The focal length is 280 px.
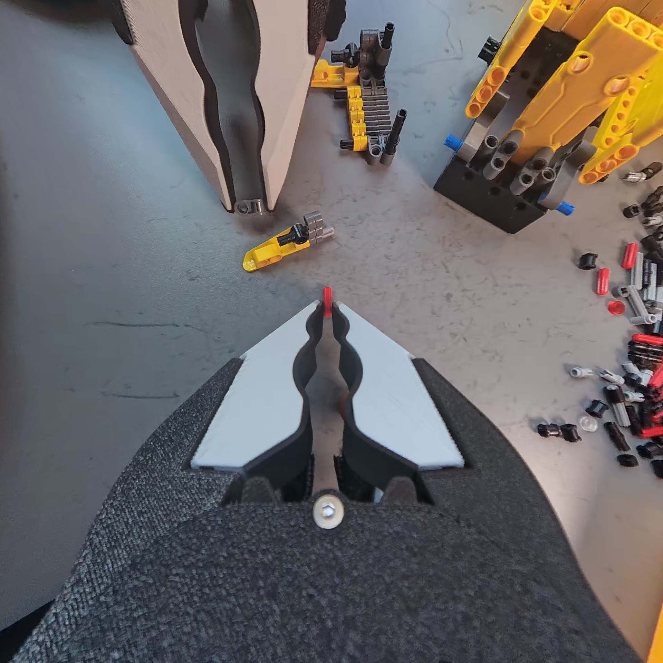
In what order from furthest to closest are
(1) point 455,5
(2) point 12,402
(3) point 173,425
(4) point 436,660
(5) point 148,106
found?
1. (1) point 455,5
2. (5) point 148,106
3. (2) point 12,402
4. (3) point 173,425
5. (4) point 436,660

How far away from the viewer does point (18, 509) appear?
0.436 ft

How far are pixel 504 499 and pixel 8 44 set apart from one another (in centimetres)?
31.1

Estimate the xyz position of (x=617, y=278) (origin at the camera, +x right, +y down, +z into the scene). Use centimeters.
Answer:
(17.6, -3.3, 17.1)

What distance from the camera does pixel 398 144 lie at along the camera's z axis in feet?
0.558

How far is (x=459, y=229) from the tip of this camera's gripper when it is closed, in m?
0.091

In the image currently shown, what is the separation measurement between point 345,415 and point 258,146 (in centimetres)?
13.0

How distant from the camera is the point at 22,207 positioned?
14.9 centimetres

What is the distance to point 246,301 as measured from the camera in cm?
15.3

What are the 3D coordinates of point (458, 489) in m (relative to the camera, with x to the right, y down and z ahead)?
(0.027, 0.033, 0.059)

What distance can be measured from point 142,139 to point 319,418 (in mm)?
186

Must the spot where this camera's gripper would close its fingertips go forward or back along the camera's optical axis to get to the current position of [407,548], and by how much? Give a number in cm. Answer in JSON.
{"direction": "back", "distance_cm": 10.6}

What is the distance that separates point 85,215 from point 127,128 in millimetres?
56

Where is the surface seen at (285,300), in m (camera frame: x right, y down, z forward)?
(-0.026, -0.017, 0.155)

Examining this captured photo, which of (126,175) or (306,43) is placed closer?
(306,43)

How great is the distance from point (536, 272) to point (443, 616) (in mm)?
184

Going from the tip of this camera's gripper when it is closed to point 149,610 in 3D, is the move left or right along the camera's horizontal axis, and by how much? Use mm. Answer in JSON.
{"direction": "left", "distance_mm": 26}

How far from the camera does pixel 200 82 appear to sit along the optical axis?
0.110 meters

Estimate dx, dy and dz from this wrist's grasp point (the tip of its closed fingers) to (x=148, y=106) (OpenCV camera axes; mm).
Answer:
(-106, -115, 8)

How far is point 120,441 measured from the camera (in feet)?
0.459

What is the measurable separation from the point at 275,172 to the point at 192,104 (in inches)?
1.57

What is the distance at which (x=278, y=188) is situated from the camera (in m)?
0.142

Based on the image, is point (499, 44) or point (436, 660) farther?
point (499, 44)

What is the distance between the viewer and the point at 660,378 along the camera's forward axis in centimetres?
15.8

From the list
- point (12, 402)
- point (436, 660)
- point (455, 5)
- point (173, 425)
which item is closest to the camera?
point (436, 660)

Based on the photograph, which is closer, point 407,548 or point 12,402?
point 407,548

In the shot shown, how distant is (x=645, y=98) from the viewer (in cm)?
11.9
